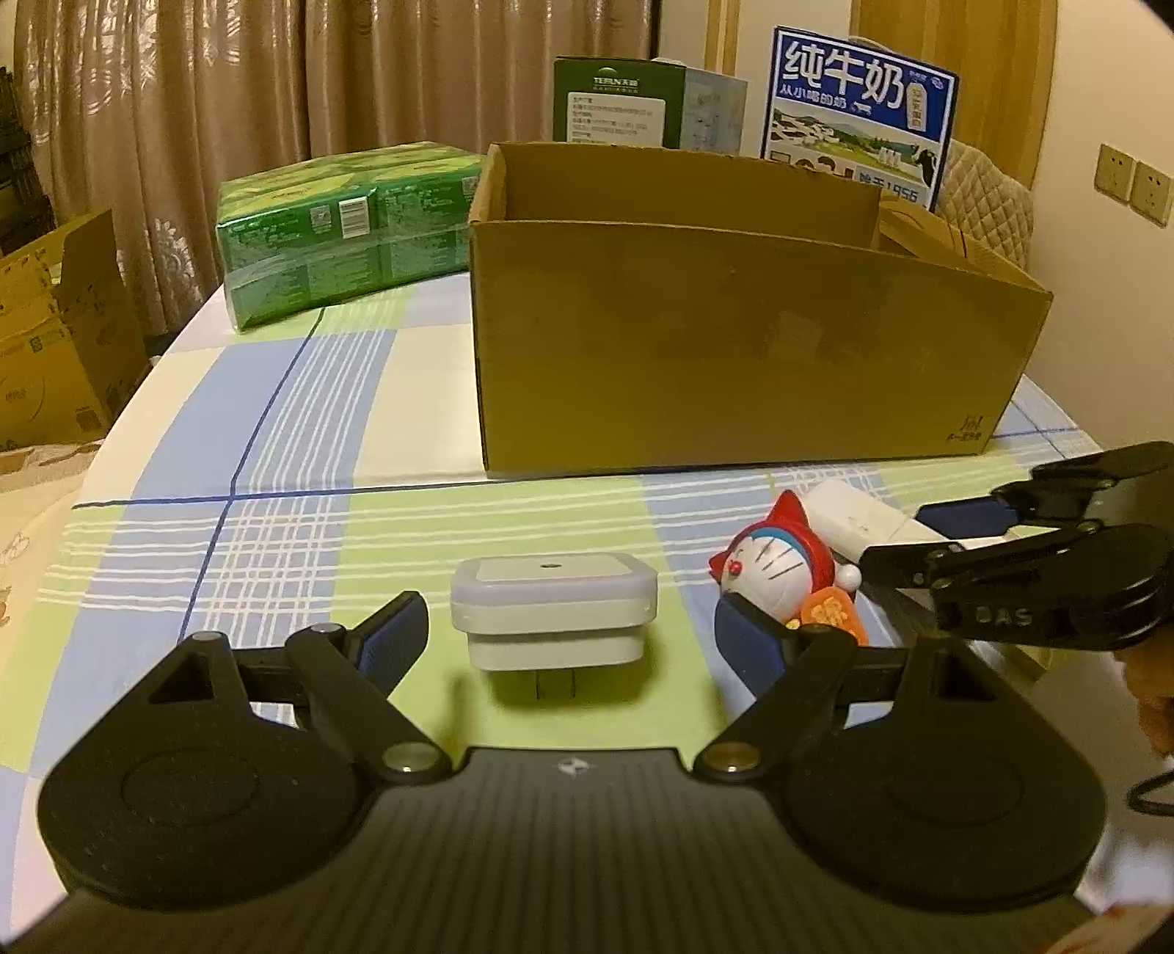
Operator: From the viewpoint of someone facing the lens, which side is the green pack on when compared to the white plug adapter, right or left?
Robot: right
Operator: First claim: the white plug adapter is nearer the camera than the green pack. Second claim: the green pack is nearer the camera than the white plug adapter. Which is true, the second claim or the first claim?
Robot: the first claim
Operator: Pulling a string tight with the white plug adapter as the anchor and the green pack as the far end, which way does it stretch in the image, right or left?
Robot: left
